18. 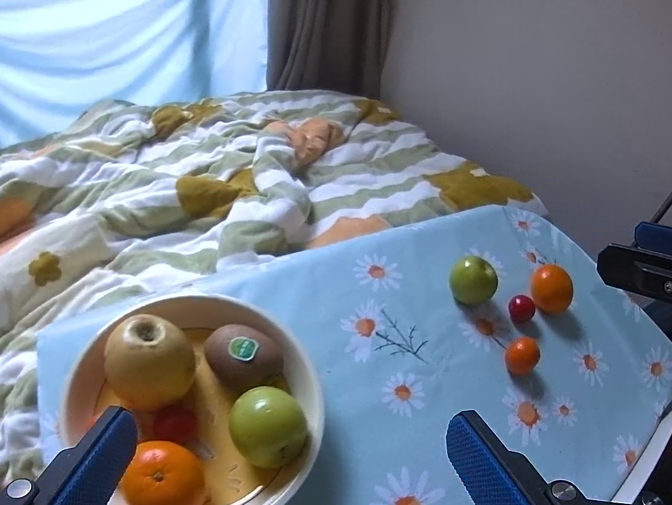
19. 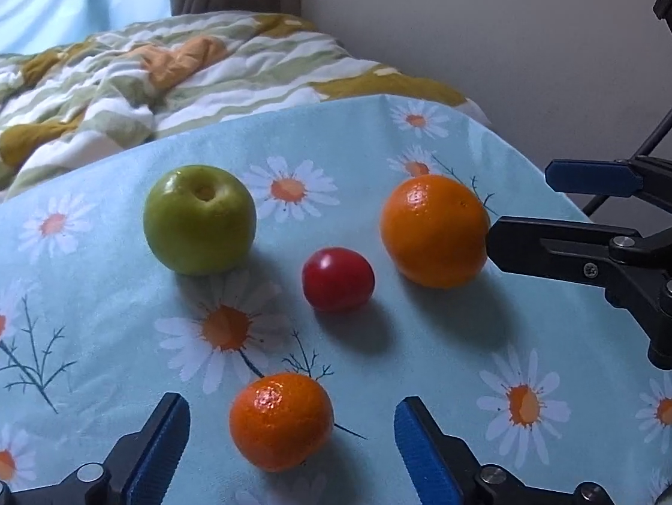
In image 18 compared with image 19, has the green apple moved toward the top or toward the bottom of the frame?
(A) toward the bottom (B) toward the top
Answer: A
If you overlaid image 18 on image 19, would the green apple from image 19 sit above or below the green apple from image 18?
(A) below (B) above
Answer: B
